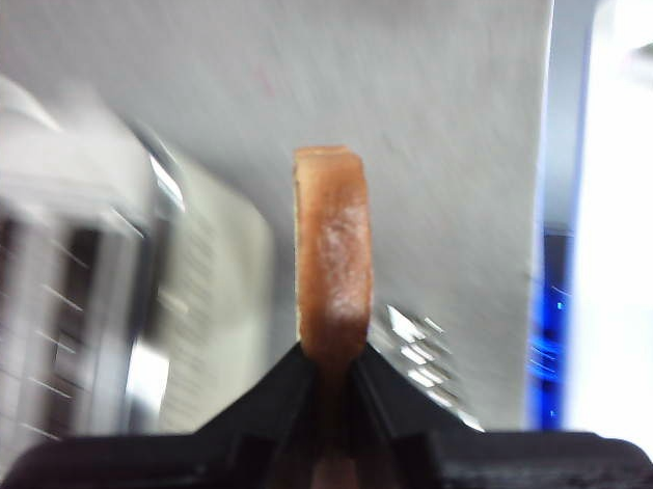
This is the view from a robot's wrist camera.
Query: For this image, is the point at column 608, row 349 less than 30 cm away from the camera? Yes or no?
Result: no
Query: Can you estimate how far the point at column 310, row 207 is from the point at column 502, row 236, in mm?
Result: They're about 330 mm apart.
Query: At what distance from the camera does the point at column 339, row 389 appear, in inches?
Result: 4.2 in.
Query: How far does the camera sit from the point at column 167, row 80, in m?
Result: I'd estimate 0.472 m.
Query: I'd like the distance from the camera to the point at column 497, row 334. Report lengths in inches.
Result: Approximately 15.2 in.
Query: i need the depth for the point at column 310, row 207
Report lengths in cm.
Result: About 10.3 cm from the camera.
